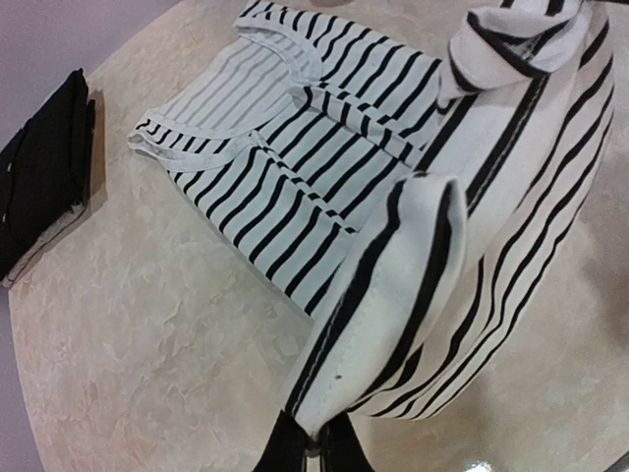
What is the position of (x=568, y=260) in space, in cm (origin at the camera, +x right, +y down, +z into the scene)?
(17.1, 2.0, 17.8)

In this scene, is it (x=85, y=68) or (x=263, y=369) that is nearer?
(x=263, y=369)

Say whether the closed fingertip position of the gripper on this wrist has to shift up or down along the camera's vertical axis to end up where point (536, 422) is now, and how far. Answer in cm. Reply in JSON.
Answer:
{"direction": "down", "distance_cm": 7.0}

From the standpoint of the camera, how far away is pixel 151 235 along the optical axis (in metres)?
0.281

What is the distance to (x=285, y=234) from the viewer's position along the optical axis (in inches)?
9.38

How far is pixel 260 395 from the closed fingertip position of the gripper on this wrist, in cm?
14.2

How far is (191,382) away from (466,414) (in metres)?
0.200

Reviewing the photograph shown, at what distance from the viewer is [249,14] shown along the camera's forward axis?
0.309 metres

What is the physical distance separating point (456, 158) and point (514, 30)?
0.044 metres

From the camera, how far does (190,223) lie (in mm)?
272

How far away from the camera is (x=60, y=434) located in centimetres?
25.7

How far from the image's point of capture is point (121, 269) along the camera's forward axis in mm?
282

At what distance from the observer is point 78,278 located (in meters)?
0.300

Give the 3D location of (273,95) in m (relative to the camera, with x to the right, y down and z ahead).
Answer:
(-0.034, -0.121, 0.284)

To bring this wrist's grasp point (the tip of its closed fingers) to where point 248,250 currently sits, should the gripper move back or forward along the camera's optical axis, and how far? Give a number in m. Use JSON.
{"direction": "forward", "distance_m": 0.148}

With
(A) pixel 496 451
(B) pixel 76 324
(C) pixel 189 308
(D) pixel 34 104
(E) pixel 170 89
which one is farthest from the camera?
(D) pixel 34 104

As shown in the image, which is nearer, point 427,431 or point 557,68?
point 557,68

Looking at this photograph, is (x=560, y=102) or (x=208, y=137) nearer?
(x=560, y=102)

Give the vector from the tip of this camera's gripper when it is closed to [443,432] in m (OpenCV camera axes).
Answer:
(0.083, 0.075, 0.082)

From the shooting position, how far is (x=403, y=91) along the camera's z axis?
9.68 inches

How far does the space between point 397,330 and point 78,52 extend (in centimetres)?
60.6

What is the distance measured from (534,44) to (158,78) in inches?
15.63

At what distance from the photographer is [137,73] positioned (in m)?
0.371

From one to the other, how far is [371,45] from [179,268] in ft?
0.819

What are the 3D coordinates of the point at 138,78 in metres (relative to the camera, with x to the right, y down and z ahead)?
(-0.227, -0.199, 0.365)

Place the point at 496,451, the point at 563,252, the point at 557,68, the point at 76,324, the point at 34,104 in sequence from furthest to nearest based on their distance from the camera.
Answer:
1. the point at 34,104
2. the point at 76,324
3. the point at 563,252
4. the point at 496,451
5. the point at 557,68

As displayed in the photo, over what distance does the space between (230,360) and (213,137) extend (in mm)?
194
